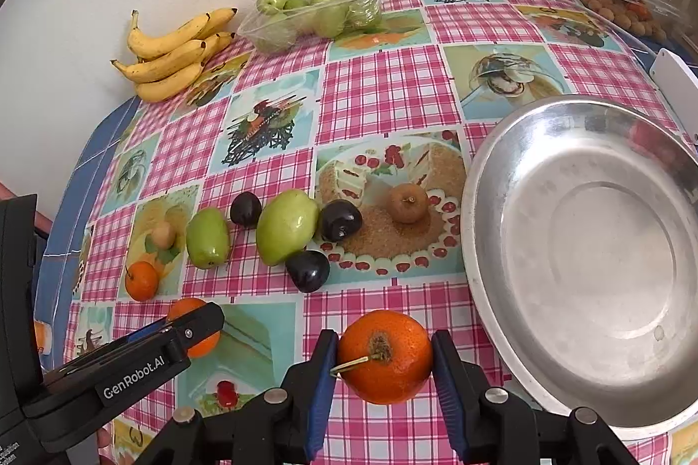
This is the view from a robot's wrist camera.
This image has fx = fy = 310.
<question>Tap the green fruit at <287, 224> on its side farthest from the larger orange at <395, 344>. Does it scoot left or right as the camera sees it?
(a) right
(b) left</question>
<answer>(a) right</answer>
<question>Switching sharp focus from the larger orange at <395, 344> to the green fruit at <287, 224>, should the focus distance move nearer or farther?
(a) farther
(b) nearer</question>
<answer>(a) farther</answer>
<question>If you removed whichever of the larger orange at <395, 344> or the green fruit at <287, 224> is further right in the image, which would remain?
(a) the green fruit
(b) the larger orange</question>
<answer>(a) the green fruit</answer>
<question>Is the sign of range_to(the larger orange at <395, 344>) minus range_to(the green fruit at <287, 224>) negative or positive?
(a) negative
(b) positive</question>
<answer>(a) negative</answer>
